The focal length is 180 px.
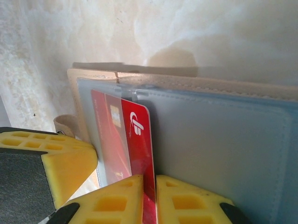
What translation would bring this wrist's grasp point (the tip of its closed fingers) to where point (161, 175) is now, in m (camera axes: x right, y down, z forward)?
(0.005, -0.006, -0.006)

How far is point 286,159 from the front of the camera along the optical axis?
0.050 m

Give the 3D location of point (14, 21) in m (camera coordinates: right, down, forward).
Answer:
(-0.149, -0.101, 0.201)

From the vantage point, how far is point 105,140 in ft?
0.390

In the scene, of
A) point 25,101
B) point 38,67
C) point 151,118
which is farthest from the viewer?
point 25,101

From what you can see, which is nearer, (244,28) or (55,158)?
(244,28)

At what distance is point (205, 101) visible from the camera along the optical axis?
0.063 meters

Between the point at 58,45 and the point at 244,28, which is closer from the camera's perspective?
the point at 244,28

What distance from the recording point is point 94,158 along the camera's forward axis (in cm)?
13.3

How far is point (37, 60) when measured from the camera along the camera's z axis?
0.186 m

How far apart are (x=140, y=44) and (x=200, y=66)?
0.031 metres

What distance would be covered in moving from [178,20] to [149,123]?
4.1cm

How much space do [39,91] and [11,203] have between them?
144mm

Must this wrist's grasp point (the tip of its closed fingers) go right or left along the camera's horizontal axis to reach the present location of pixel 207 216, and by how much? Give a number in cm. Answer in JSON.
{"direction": "right", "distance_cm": 1.8}

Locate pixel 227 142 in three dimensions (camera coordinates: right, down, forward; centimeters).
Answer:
(2.6, 0.9, 6.1)

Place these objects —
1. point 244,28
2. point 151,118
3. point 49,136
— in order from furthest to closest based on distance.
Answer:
point 49,136, point 151,118, point 244,28

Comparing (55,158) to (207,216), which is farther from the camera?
(55,158)

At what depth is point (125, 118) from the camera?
0.091 meters

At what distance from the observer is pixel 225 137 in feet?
0.201

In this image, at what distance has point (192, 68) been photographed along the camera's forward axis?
2.70 inches

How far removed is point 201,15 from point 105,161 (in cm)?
10.5

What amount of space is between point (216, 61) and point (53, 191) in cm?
11.0

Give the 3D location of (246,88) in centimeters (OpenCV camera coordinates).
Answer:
(3.1, -0.8, 5.7)

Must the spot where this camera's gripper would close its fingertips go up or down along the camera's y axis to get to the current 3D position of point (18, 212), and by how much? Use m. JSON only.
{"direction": "down", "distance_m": 0.020}

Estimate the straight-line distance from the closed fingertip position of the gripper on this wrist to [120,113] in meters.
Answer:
0.039

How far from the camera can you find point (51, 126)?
0.711 ft

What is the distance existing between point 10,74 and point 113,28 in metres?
0.287
